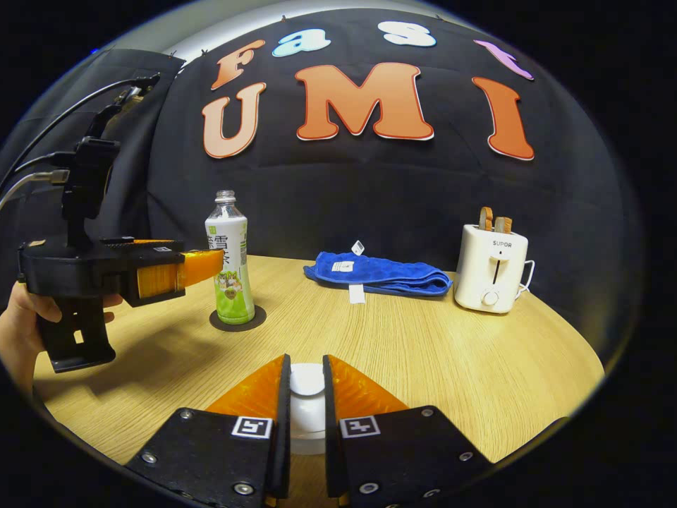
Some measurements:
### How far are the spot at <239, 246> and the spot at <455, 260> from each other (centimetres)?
~50.0 centimetres

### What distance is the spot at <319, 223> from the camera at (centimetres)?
Somewhere near 58.7 centimetres.

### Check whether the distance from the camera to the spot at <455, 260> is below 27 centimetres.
No

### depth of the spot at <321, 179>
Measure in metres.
That's 0.544 metres.

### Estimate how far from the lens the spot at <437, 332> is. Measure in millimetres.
About 289 millimetres from the camera.

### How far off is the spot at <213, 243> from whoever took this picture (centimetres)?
Roughly 25.2 centimetres from the viewpoint.

